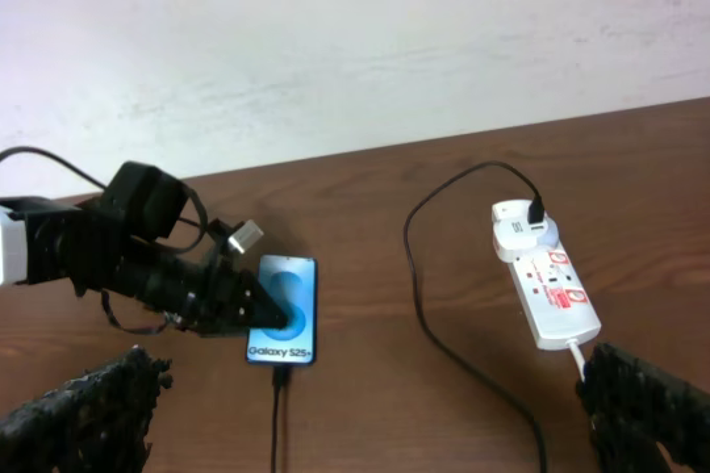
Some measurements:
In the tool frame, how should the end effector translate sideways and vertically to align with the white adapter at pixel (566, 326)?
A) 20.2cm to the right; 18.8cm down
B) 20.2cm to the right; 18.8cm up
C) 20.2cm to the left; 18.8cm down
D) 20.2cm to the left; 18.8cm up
A) 20.2cm to the right; 18.8cm down
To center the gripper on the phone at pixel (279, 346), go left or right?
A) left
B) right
A) left
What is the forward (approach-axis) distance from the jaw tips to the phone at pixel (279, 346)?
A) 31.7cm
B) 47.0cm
A) 31.7cm
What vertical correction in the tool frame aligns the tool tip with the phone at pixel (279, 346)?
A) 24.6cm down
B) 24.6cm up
A) 24.6cm down
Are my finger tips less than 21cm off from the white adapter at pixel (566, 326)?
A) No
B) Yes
A) No
